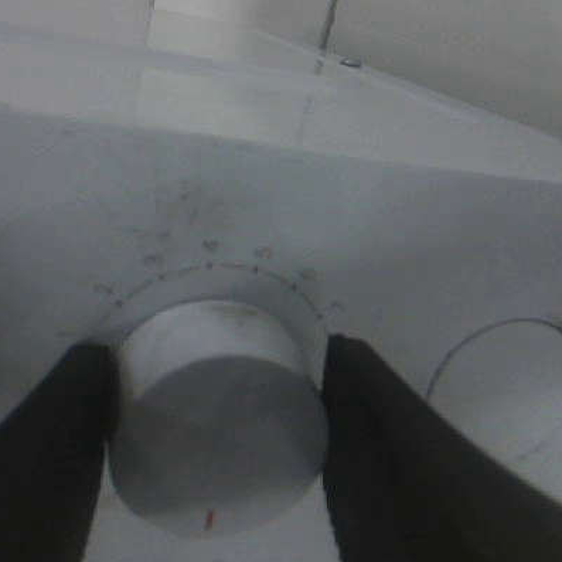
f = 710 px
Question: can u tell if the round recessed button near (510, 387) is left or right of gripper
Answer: The answer is right.

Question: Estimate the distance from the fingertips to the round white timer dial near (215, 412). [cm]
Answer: Distance is 1.1 centimeters.

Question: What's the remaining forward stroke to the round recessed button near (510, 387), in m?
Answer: Around 0.018 meters forward.

